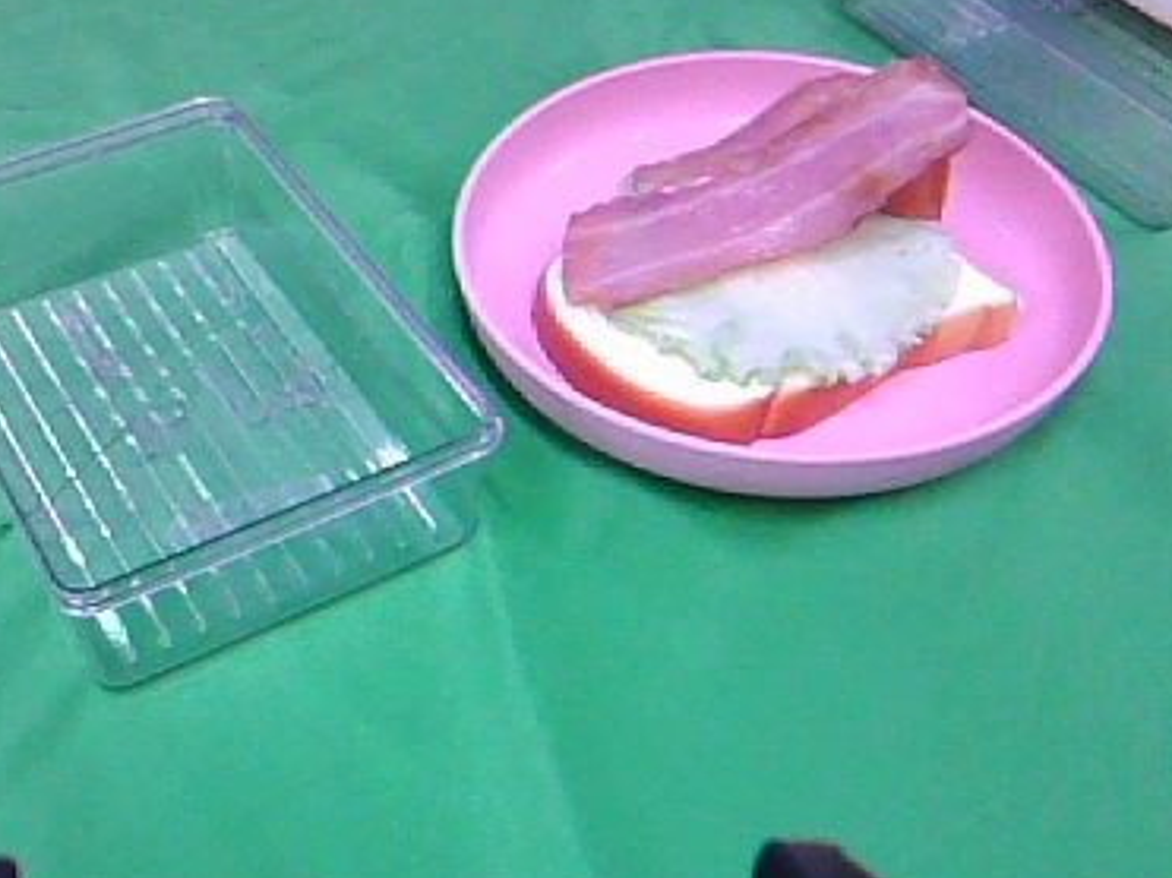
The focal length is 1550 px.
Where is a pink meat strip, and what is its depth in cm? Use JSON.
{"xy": [832, 162], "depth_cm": 50.1}
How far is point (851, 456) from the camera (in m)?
0.45
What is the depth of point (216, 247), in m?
0.56
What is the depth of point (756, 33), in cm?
64.7
